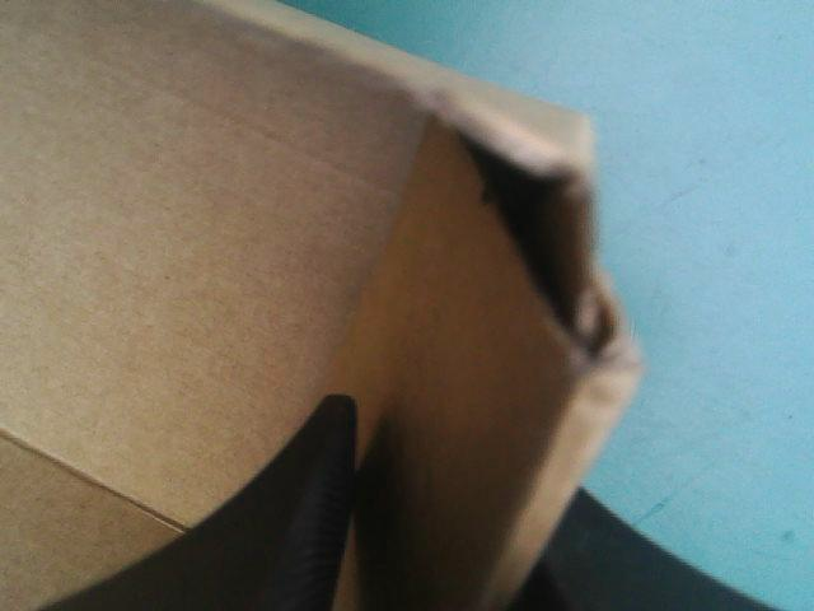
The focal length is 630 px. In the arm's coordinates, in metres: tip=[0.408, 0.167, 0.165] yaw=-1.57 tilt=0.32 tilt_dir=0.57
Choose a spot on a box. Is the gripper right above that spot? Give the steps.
Box: pixel (267, 210)
Spot straight below the gripper: (447, 364)
Gap right in the picture ≈ -0.055 m
Gap up in the picture ≈ 0.044 m
Picture right, in the arm's axes = (cos(yaw), sin(yaw)) = (cos(-1.57), sin(-1.57)) = (0.001, -1.000)
Picture up, in the arm's axes = (-sin(yaw), cos(yaw)) = (1.000, 0.001)
Move = gap right * picture right + gap up * picture up = -0.055 * (0.001, -1.000) + 0.044 * (1.000, 0.001) = (0.044, 0.055) m
New position = tip + move = (0.408, 0.167) + (0.044, 0.055) = (0.452, 0.222) m
Length of the move = sqrt(0.044^2 + 0.055^2) = 0.070 m
Lined up (within 0.02 m)? 0.070 >= 0.02, so no
